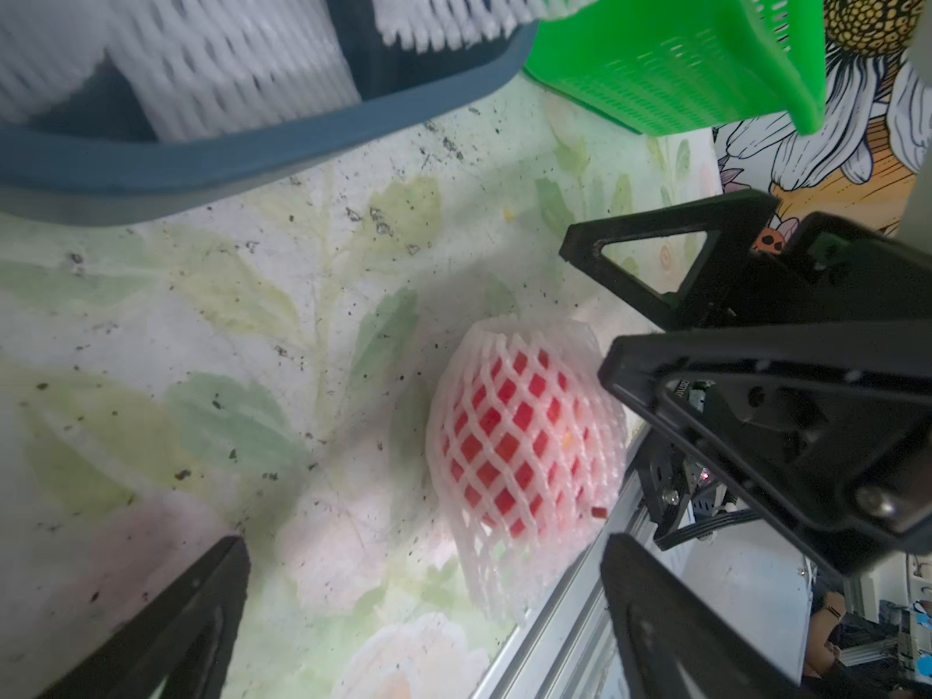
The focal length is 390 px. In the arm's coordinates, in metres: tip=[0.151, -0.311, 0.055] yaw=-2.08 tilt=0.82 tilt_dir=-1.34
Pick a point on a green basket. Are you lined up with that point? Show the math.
Green basket: at (681, 66)
Spot straight below the gripper: (340, 501)
Gap right in the image ≈ 0.140 m
Gap up in the image ≈ 0.171 m
Image right, in the arm's axes = (cos(yaw), sin(yaw)) = (cos(-2.08), sin(-2.08)) = (-0.487, -0.873)
Image up, in the arm's axes = (-sin(yaw), cos(yaw)) = (0.873, -0.487)
Move = gap right × image right + gap up × image up = 0.140 × (-0.487, -0.873) + 0.171 × (0.873, -0.487) = (0.081, -0.205) m
New position = tip + move = (0.151, -0.311) + (0.081, -0.205) = (0.232, -0.516) m
Distance to move = √(0.081² + (-0.205)²) = 0.220 m
Lined up (within 0.02 m)? 0.220 ≥ 0.02, so no
